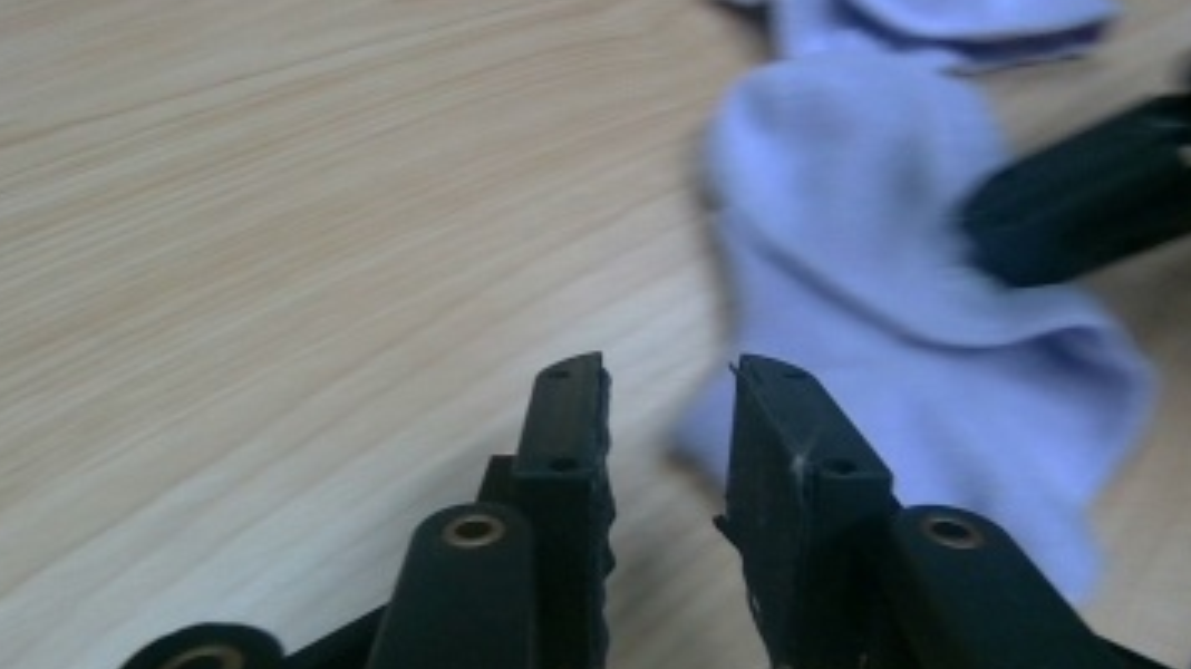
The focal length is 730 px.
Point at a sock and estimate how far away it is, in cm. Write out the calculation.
Pixel: (985, 376)
Opposite edges: (720, 116), (1125, 450)
Span in pixels = √((1125 - 720)² + (450 - 116)²) = 525 px
Real span ≈ 11.2 cm
Depth = focal length × real span / span in pixels = 730 × 11.2 / 525 = 15.6 cm
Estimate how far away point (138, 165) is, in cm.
16.4
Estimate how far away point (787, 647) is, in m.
0.077
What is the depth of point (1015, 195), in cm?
14.6
